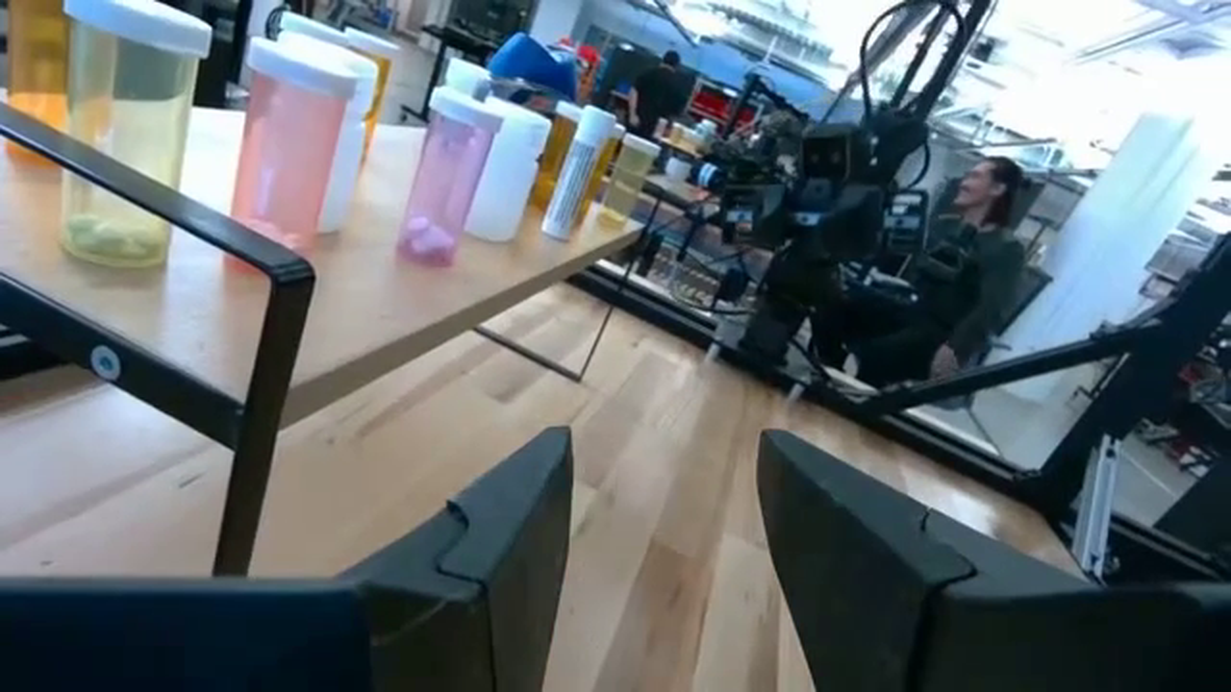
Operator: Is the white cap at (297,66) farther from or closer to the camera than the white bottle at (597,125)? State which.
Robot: Closer
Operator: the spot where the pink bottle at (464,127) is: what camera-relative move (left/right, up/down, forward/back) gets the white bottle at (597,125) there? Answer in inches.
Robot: 1.6 inches left, 1.9 inches down and 5.1 inches back
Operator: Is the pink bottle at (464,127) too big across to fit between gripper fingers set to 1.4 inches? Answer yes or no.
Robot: No
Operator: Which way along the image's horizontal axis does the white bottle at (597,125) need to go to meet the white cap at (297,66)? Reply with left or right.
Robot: Left
